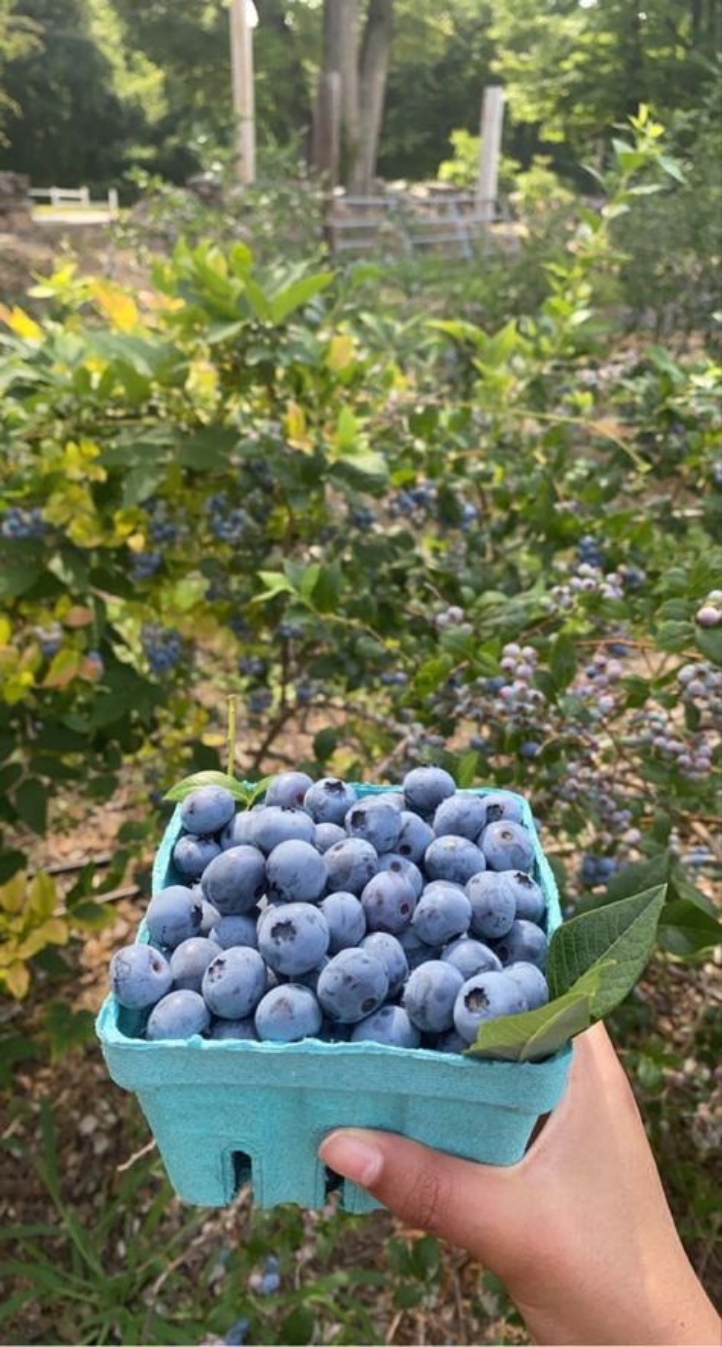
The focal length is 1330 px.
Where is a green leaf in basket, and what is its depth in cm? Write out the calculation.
Pixel: (581, 979)
Edge pixels: (501, 1058), (663, 884)
Size in pixels = √((663 - 501)² + (1058 - 884)²) = 238 px
Actual size ≈ 5.4 cm
Depth = focal length × actual size / size in pixels = 1330 × 5.4 / 238 = 30.2 cm
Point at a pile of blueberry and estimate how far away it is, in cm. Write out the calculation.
Pixel: (343, 916)
Edge pixels: (115, 956), (541, 895)
Size in pixels = √((541 - 115)² + (956 - 895)²) = 430 px
Actual size ≈ 10.3 cm
Depth = focal length × actual size / size in pixels = 1330 × 10.3 / 430 = 31.9 cm
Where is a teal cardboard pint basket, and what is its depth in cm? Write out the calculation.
Pixel: (317, 1093)
Edge pixels: (125, 1088), (564, 1084)
Size in pixels = √((564 - 125)² + (1088 - 1084)²) = 439 px
Actual size ≈ 10.7 cm
Depth = focal length × actual size / size in pixels = 1330 × 10.7 / 439 = 32.4 cm
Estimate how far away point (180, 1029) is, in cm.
30.2
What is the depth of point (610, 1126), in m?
0.375
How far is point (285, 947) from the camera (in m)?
0.307
